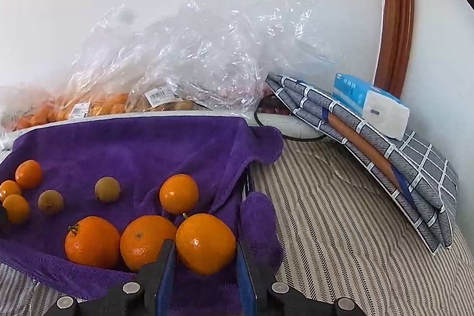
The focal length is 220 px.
[request] Which side of the orange located at column 205, row 243 is the tissue pack not on, right or left?
[reply] left
[request] Scanning the image right to left, which of the tissue pack or the orange located at column 205, row 243 would the arm reach last?
[reply] the orange
[request] If a grayscale depth render shows close things white and distant things black, which would be blacker, the tissue pack or the orange located at column 205, row 243?
[reply] the tissue pack
[request] Cutting a taut straight cable from the camera to each object, which object, the tissue pack or the orange located at column 205, row 243, gets the shorter cable?
[reply] the orange
[request] If you pan a magnifier upward starting at the photo's bottom edge, which of the orange located at column 205, row 243 or the tissue pack does it pass over first?
[reply] the orange
[request] Ranked by vertical place in the image, with rank 1 nearest the top edge, which of the orange located at column 205, row 243 or the tissue pack has the higher-numbered rank?
[reply] the orange
